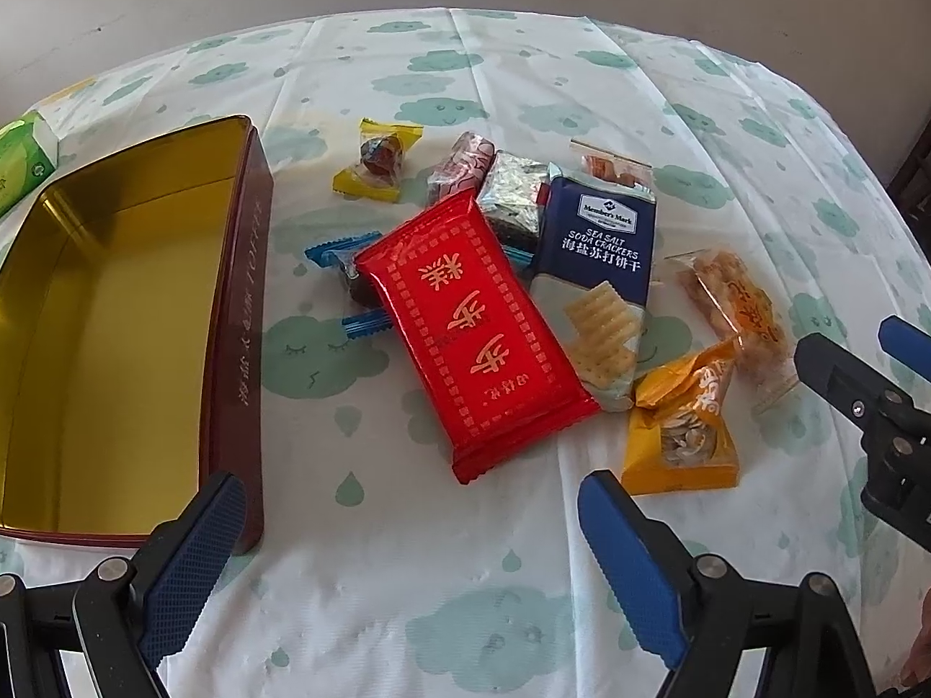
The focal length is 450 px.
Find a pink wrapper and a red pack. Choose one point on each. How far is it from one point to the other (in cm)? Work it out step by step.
Pink wrapper: at (459, 166), depth ≈ 21.7 cm
Red pack: at (475, 336), depth ≈ 17.2 cm
Gap across the image ≈ 9.1 cm
Depth gap = 21.7 - 17.2 = 4.5 cm
Straight-line distance = √(gap across the image² + depth gap²) = √(9.1² + 4.5²) = 10.2 cm
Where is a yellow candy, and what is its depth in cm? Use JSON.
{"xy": [377, 158], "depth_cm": 24.3}
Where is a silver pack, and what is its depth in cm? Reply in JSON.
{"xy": [514, 201], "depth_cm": 21.0}
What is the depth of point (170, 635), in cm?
6.2
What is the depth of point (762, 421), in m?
0.175
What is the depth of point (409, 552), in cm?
16.0
